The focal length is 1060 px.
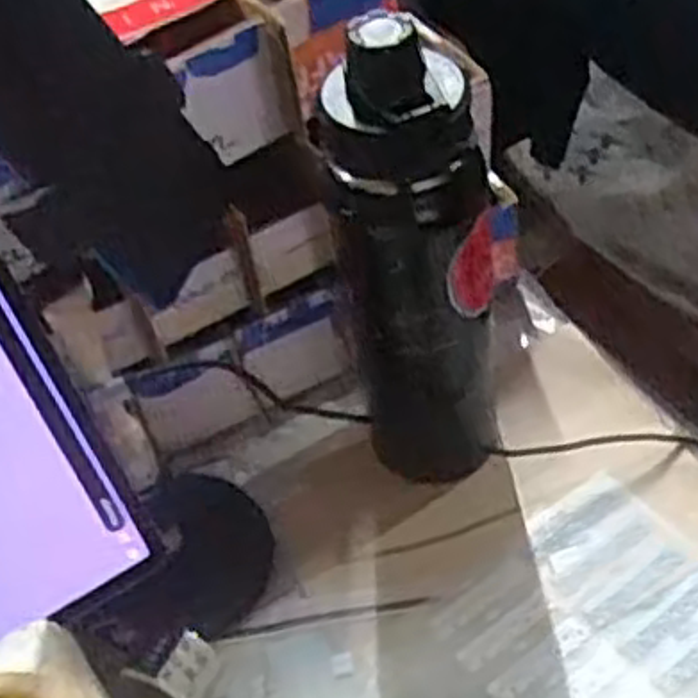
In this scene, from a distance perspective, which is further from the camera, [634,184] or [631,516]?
[634,184]

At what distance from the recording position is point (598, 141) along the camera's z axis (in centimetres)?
146.4

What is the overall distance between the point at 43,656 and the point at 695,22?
56.8 centimetres

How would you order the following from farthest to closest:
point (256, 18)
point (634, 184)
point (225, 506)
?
1. point (634, 184)
2. point (225, 506)
3. point (256, 18)

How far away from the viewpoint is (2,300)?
1.559ft

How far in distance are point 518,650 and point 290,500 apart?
16.8 cm

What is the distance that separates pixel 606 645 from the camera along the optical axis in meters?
0.542

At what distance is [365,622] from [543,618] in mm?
96

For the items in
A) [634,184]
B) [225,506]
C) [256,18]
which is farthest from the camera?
[634,184]

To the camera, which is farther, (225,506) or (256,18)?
(225,506)

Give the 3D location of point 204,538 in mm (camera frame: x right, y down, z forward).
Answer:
(-78, 105, 595)

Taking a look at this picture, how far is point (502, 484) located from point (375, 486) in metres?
0.076

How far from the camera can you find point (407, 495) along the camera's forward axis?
62.8cm

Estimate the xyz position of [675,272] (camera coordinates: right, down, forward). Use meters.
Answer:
(0.416, -0.098, 1.308)

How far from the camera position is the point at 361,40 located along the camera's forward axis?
0.447m

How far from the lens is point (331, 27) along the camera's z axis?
1.886ft

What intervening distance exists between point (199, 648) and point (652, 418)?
11.49 inches

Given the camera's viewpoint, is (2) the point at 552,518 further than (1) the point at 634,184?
No

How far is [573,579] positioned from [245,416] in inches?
9.10

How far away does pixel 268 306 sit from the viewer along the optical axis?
0.642 meters

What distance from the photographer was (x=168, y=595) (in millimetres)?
575

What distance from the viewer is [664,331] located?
4.258ft

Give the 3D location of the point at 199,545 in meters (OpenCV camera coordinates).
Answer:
(-0.081, 0.108, 0.591)
